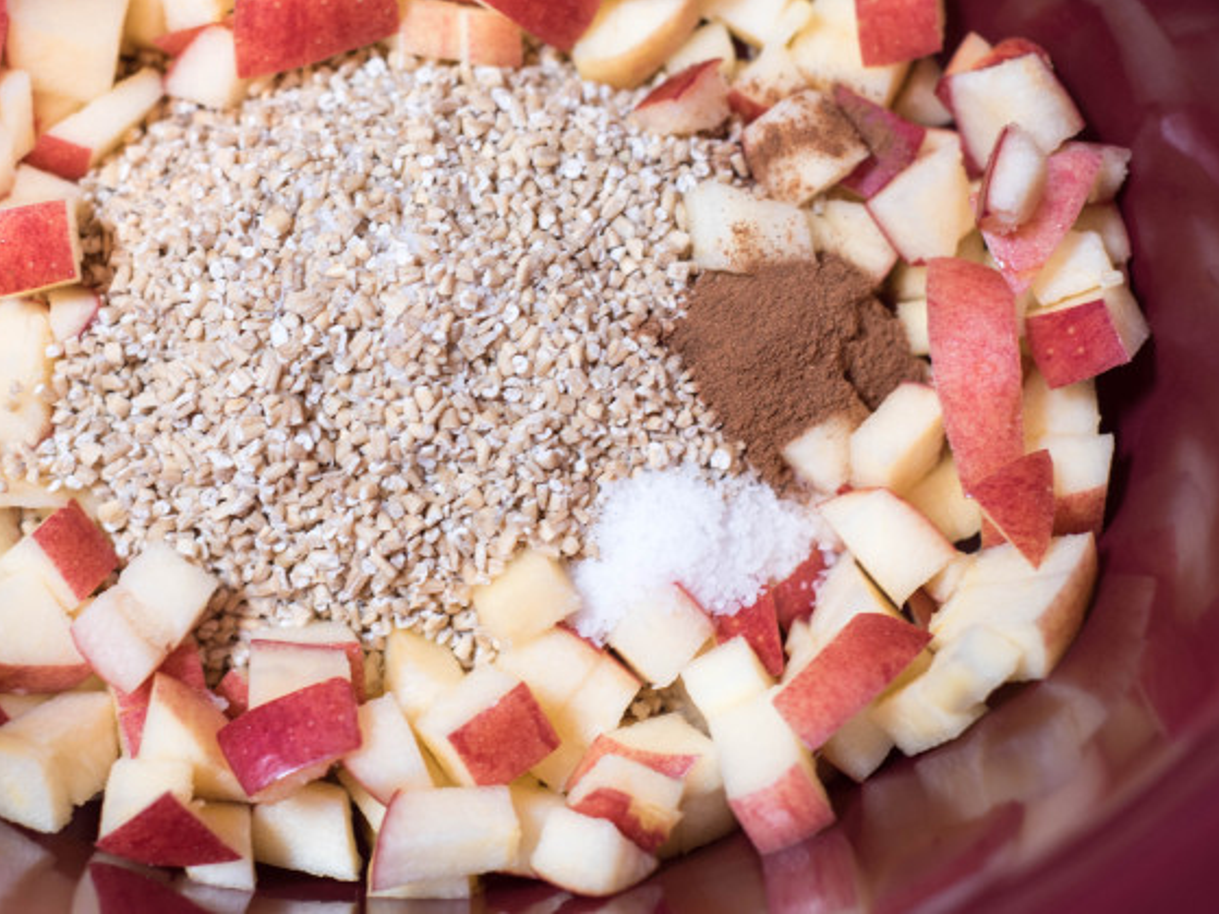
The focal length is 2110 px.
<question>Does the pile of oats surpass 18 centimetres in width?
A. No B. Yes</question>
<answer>A</answer>
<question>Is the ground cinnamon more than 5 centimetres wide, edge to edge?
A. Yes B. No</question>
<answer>B</answer>
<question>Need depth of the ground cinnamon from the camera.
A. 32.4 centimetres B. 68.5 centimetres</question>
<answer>A</answer>
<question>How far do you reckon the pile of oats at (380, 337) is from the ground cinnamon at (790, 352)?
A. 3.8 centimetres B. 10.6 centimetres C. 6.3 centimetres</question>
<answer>C</answer>
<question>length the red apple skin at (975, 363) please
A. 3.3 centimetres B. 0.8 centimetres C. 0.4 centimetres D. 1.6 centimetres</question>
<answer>A</answer>
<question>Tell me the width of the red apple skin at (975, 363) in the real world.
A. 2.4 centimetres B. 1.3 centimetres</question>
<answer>B</answer>
